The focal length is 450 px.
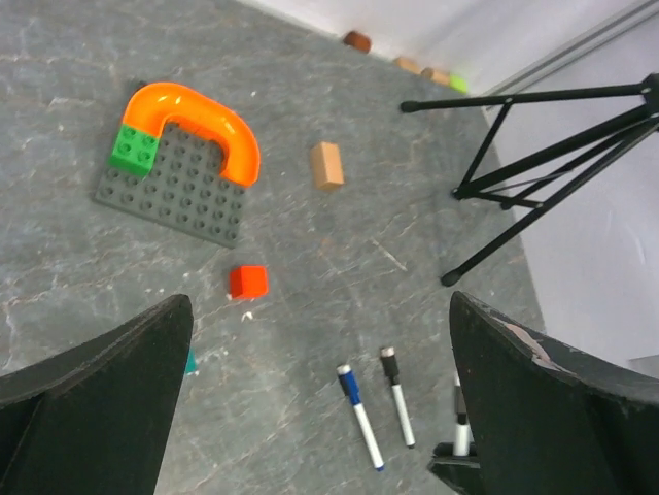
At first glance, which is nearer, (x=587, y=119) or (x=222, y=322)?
(x=222, y=322)

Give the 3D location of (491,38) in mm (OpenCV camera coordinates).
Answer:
(267, -343, 732)

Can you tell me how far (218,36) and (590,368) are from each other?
19.88 inches

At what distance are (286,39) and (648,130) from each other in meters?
0.429

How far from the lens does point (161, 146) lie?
0.393m

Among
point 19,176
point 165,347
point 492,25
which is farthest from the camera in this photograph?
point 492,25

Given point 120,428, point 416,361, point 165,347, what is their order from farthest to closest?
point 416,361
point 165,347
point 120,428

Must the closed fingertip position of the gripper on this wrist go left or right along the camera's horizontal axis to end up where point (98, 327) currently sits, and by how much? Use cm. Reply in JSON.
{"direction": "left", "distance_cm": 17.1}

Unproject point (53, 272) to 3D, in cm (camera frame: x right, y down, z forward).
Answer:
(-20.3, 1.9, 32.2)

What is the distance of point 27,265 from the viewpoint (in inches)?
12.31

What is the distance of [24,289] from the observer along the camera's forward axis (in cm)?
30.8

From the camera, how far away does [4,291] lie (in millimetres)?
300

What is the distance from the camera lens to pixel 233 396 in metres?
0.383

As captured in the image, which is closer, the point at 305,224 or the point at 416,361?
the point at 305,224

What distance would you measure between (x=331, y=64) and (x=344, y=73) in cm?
2.4

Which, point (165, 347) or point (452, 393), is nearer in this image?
point (165, 347)

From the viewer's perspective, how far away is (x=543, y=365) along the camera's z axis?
0.284 feet

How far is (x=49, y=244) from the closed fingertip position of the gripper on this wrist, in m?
0.271

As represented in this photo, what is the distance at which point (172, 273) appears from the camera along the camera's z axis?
1.245 feet

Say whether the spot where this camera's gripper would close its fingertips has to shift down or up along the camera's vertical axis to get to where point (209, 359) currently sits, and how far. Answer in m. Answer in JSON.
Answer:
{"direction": "down", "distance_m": 0.077}

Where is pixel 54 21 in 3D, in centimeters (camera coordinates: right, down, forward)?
(-23.5, -19.3, 37.4)

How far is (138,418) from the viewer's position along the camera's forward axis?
0.341 feet

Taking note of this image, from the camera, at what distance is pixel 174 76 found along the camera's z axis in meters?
0.436

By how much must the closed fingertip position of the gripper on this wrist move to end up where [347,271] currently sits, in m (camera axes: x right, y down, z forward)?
(0.024, 0.009, 0.361)

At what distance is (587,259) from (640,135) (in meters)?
0.324

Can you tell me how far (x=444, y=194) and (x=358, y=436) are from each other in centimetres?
38.9

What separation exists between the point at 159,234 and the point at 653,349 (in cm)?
74.1
